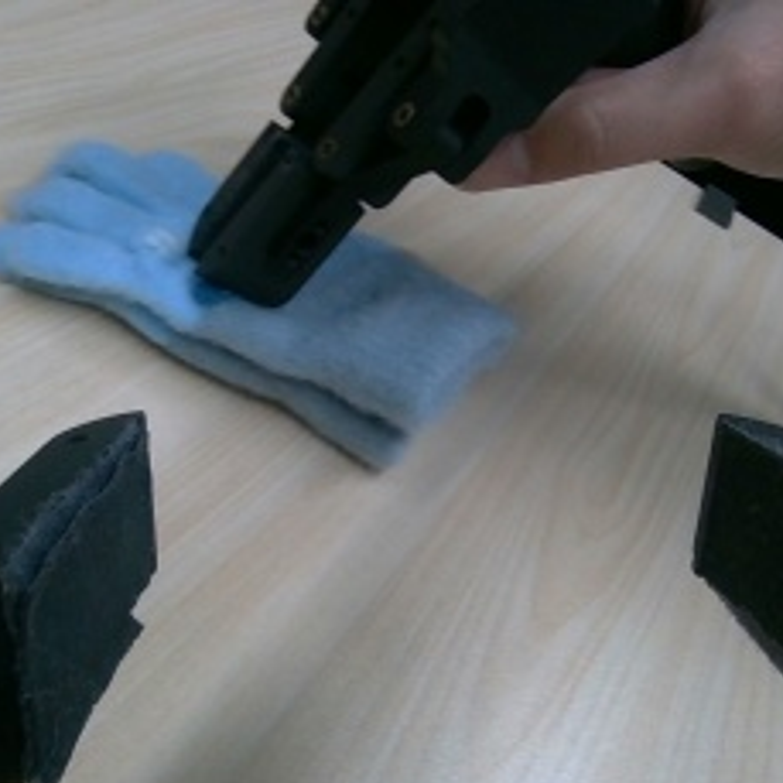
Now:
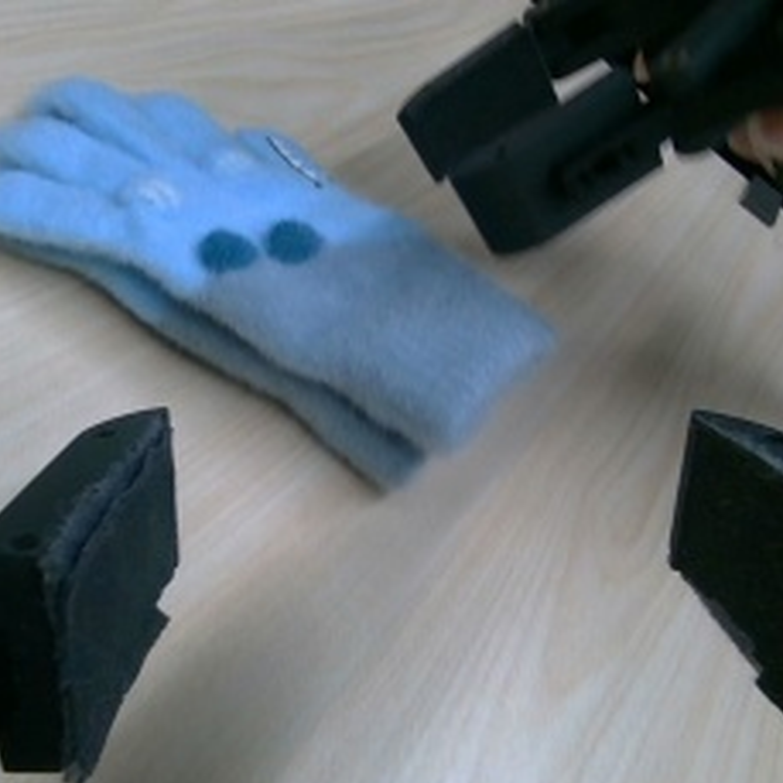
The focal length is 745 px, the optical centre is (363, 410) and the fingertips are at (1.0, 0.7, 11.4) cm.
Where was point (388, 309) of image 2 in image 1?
[359, 314]
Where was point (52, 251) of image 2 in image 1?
[75, 291]
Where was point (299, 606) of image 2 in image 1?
[307, 567]
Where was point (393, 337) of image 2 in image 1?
[364, 336]
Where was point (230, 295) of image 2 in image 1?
[223, 316]
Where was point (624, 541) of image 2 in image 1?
[599, 504]
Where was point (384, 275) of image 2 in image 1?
[357, 287]
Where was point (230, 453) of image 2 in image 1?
[239, 445]
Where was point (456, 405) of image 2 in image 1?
[421, 385]
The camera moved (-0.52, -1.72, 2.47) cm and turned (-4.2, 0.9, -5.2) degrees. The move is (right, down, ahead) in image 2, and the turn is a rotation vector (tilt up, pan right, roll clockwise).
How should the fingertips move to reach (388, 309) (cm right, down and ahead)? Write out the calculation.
Same point in image 1: (359, 314)
Lens distortion: small
With the camera's turn undone = (359, 314) rotated by (4.2, -0.9, 5.2) degrees = (359, 257)
Parallax in y = 257 - 309 = -52 px
Pixels from centre = 257 - 410 = -153 px
Depth = (focal length · move down - pixels from centre · move ahead) / parallax = (745 · (-1.72) - (-153) · 2.47) / (-52) = (-1281.4 - (-377.91)) / (-52) = -903.49 / (-52) = 17.4 cm
Right of the camera = (x - centre x) · depth / focal length = (388 - 363) · 17.4 / 745 = 0.6 cm
Down from the camera = (y - centre y) · depth / focal length = (309 - 410) · 17.4 / 745 = -2.4 cm
Offset = (right, down, depth) - fingertips = (0.6, -2.4, 17.4) - (1.0, 0.7, 11.4) = (-0.4, -3.1, 6.0) cm
Between the fingers? no
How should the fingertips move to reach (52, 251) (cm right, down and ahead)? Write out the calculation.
Same point in image 1: (75, 291)
Lens distortion: small
With the camera's turn undone = (75, 291) rotated by (4.2, -0.9, 5.2) degrees = (72, 206)
Parallax in y = 206 - 251 = -45 px
Pixels from centre = 206 - 410 = -204 px
Depth = (focal length · move down - pixels from centre · move ahead) / parallax = (745 · (-1.72) - (-204) · 2.47) / (-45) = (-1281.4 - (-503.88)) / (-45) = -777.52 / (-45) = 17.3 cm
Right of the camera = (x - centre x) · depth / focal length = (52 - 363) · 17.3 / 745 = -7.2 cm
Down from the camera = (y - centre y) · depth / focal length = (251 - 410) · 17.3 / 745 = -3.7 cm
Offset = (right, down, depth) - fingertips = (-7.2, -3.7, 17.3) - (1.0, 0.7, 11.4) = (-8.2, -4.4, 5.9) cm
Between the fingers? no
